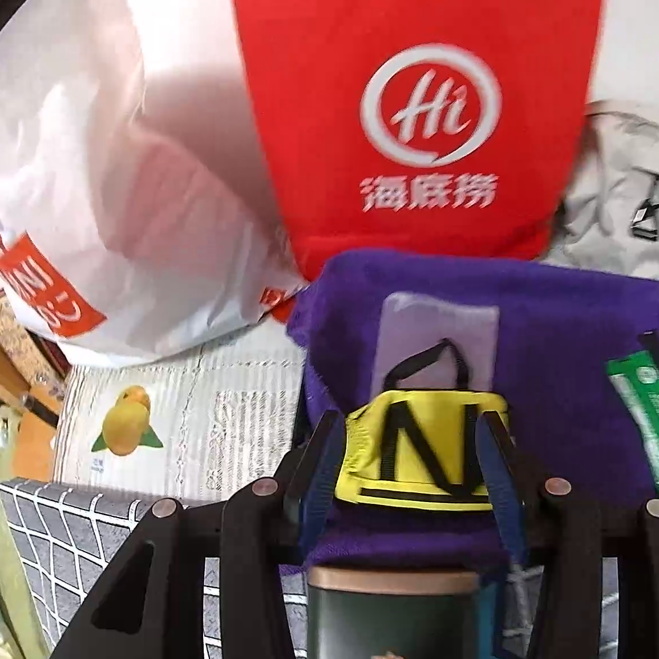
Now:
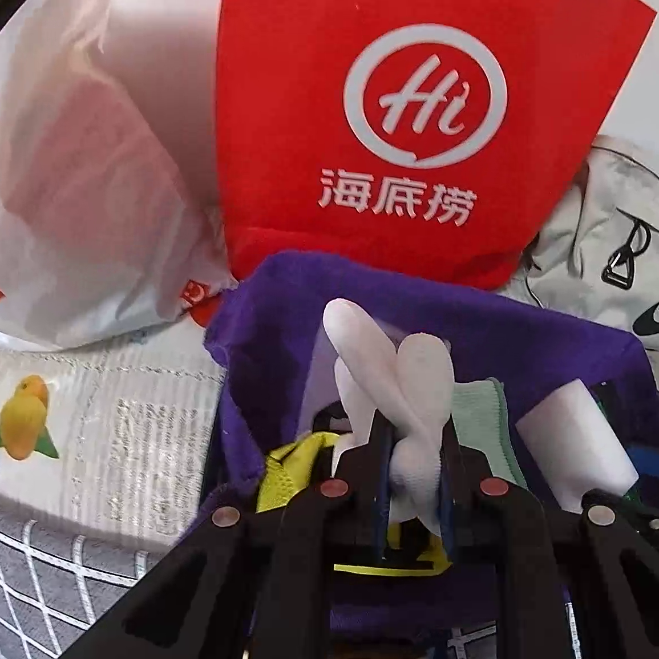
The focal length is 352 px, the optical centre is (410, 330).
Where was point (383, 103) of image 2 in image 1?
[396, 118]
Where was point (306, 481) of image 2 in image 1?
[380, 428]
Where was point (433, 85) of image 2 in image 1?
[433, 94]
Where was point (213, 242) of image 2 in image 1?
[281, 254]
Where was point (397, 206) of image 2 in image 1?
[430, 199]
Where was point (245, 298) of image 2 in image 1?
[316, 296]
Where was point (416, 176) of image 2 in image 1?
[438, 172]
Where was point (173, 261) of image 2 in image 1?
[249, 274]
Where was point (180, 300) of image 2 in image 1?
[260, 305]
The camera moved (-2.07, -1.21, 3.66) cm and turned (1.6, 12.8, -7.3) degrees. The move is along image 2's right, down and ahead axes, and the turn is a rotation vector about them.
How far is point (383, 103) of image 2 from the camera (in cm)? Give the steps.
Same point in image 1: (396, 118)
Lens distortion: too large to triangulate
Estimated depth ~ 15.3 cm
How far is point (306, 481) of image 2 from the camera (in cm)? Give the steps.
Same point in image 1: (380, 428)
Lens distortion: too large to triangulate
Estimated depth ~ 14.8 cm
